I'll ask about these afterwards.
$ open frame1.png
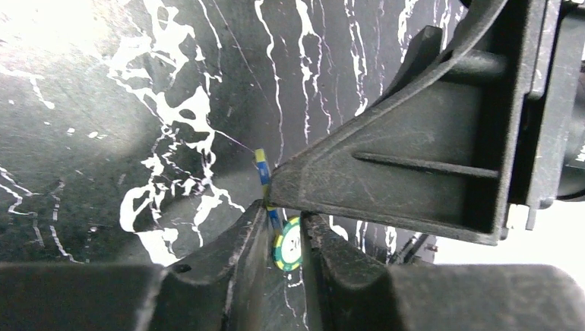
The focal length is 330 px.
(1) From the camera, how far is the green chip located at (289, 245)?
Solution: 0.231 m
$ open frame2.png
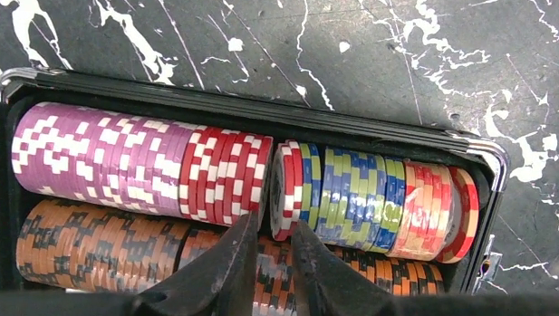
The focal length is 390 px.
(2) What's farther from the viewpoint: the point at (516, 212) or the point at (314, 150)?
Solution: the point at (516, 212)
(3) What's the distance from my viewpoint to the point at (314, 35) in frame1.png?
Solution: 0.220 m
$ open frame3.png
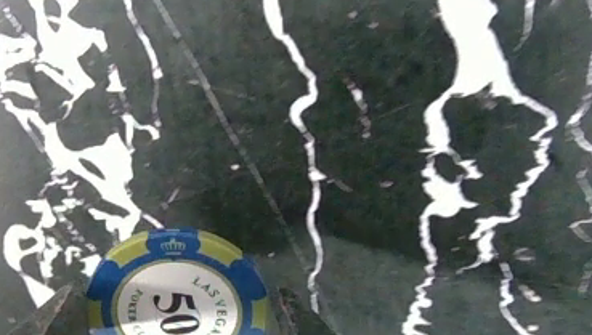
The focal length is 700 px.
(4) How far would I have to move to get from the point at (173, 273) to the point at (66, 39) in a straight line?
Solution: 0.068 m
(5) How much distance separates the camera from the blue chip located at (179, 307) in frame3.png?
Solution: 0.144 m
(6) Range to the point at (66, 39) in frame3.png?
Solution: 0.169 m
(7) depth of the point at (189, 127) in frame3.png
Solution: 0.169 m
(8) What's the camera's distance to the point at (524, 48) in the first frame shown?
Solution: 0.109 m
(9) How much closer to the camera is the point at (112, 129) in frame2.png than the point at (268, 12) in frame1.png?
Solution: 0.035 m
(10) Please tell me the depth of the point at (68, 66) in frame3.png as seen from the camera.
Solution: 0.173 m
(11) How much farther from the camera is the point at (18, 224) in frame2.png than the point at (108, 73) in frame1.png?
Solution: 0.035 m
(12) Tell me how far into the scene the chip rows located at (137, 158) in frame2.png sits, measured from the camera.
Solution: 0.147 m
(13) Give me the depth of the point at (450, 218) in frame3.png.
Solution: 0.156 m
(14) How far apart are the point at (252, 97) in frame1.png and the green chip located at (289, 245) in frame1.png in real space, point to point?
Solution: 0.107 m
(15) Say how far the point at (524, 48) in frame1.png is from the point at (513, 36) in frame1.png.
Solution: 0.008 m
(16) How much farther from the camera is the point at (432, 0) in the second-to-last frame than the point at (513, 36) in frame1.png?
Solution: 0.053 m
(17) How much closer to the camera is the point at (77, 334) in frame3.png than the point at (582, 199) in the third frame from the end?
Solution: 0.030 m
